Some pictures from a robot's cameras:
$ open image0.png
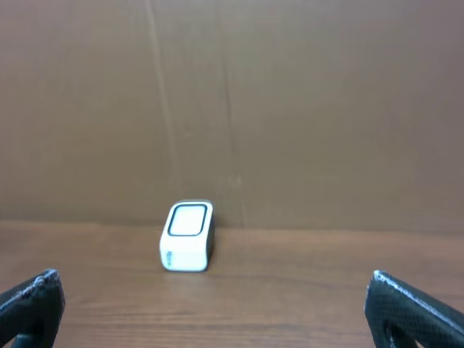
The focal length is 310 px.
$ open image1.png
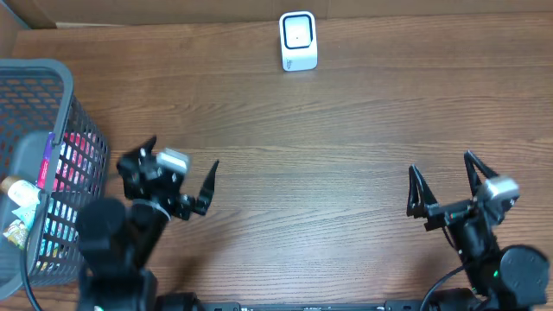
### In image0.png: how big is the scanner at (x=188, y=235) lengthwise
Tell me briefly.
It's 5.7 in long.

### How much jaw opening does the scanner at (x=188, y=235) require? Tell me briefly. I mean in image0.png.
roughly 3.9 in

